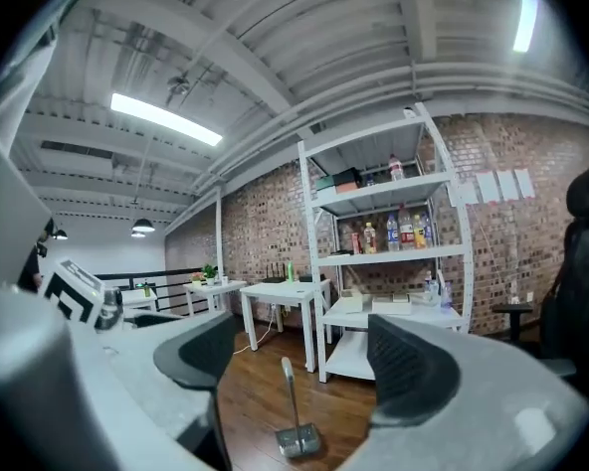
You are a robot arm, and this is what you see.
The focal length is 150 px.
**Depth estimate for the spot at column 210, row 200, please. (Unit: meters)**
3.09

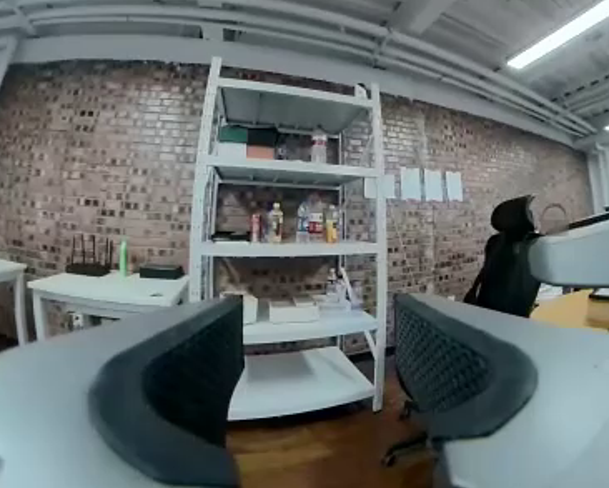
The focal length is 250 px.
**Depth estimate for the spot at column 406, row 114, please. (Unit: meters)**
2.04

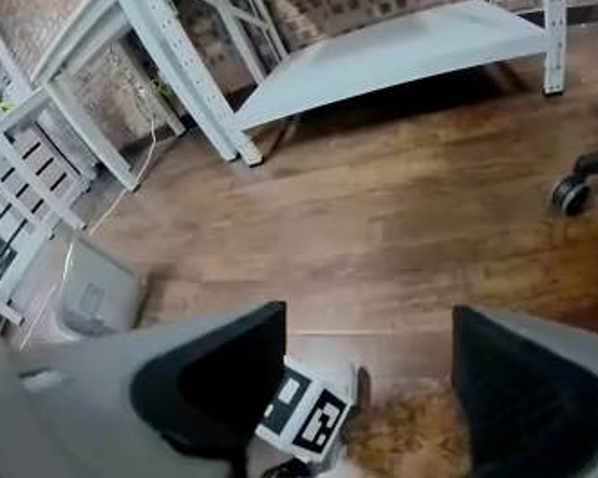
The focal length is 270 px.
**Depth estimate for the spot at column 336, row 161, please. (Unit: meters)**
0.71

